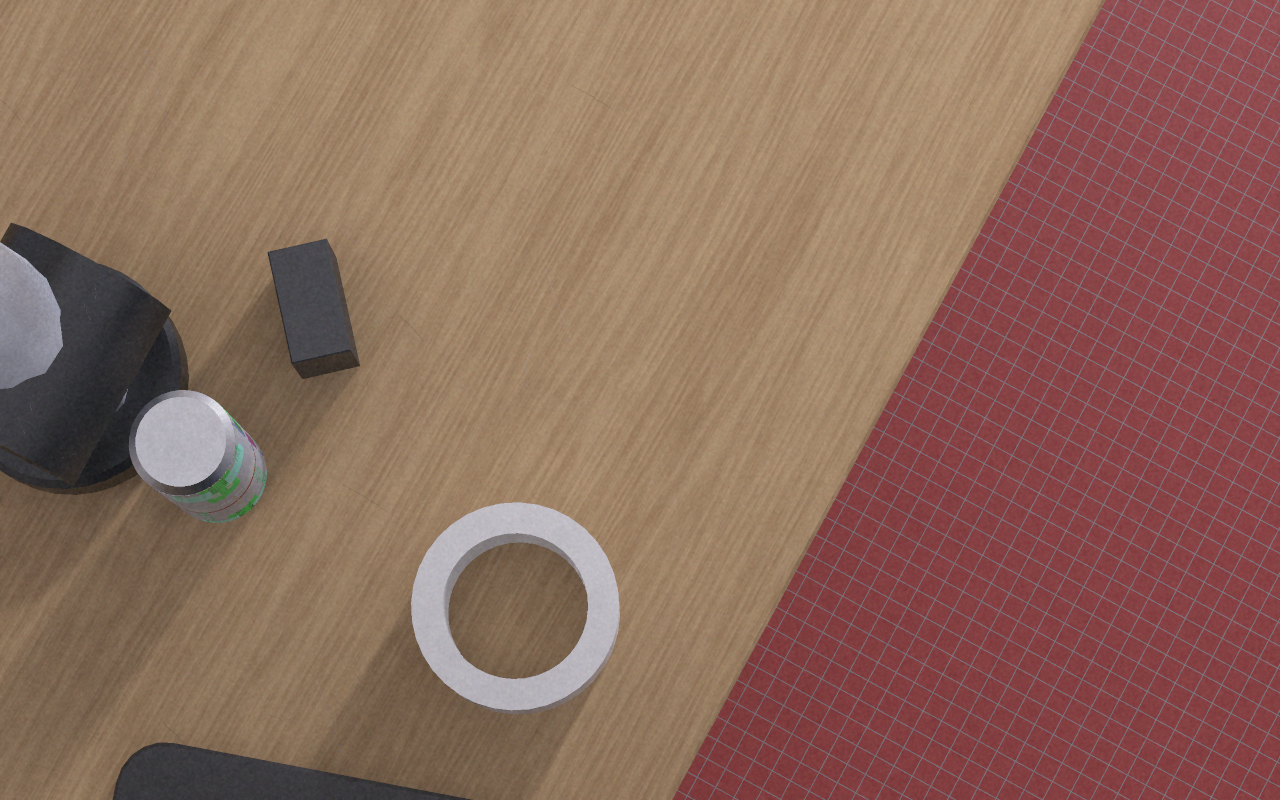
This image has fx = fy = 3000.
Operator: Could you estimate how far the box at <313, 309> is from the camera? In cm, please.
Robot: 158 cm.
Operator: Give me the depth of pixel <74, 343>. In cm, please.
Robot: 149 cm.
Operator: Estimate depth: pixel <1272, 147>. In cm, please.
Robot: 233 cm.
